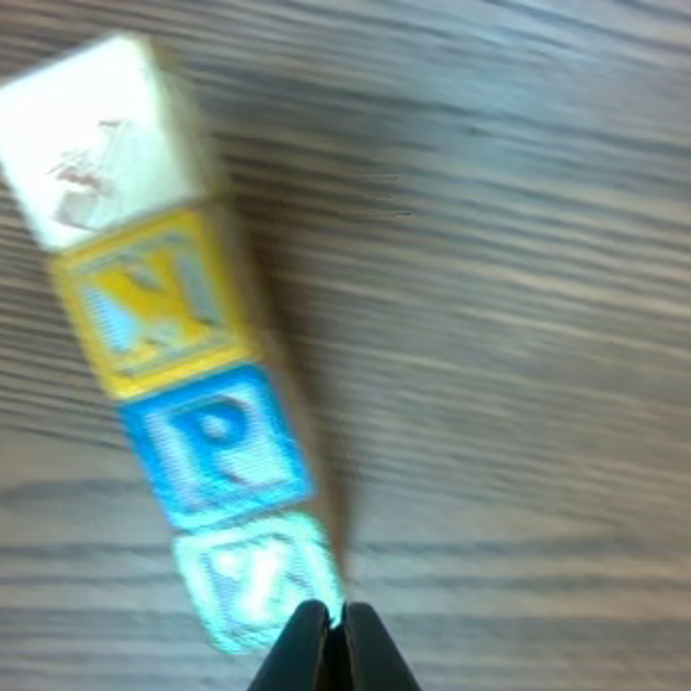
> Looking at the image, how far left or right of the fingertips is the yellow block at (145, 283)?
For the fingers to line up with the yellow block at (145, 283), the hand should shift 3.4 centimetres to the left.
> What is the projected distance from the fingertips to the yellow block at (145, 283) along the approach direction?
The forward offset of the yellow block at (145, 283) from the gripper's fingertips along the tool axis is 5.2 centimetres.
